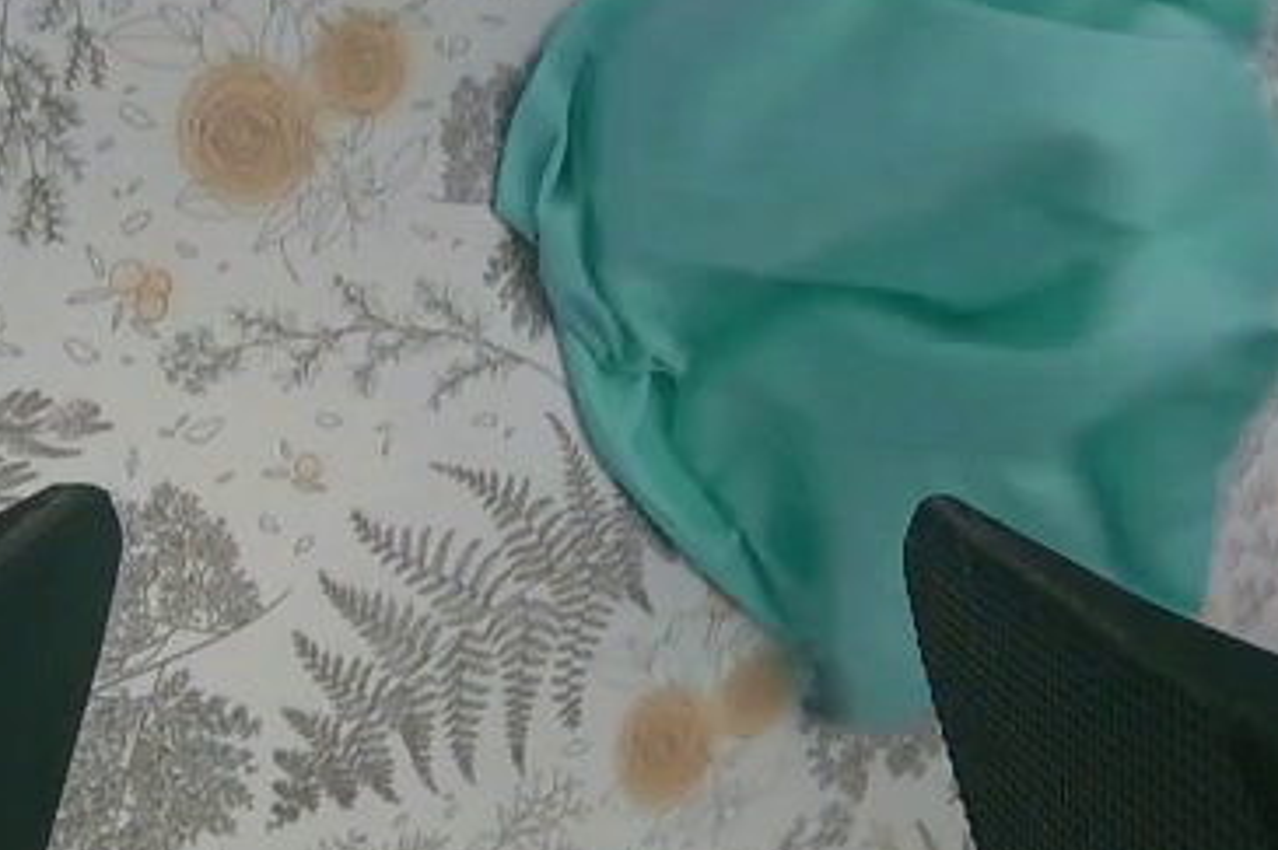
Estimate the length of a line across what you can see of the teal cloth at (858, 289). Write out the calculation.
True size ~ 20.7 cm
Opposite edges: (575, 401), (1275, 126)
Size in pixels = sqrt((1275 - 575)**2 + (401 - 126)**2) = 752 px
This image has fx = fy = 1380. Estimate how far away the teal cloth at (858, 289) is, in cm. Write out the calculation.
Distance = focal length * true size / size in pixels = 1380 * 20.7 / 752 = 38.0 cm
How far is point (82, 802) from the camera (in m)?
0.349
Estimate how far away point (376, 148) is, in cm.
39.5
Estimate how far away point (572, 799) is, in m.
0.431
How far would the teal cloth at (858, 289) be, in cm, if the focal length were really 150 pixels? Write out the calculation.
Distance = focal length * true size / size in pixels = 150 * 20.7 / 752 = 4.1 cm
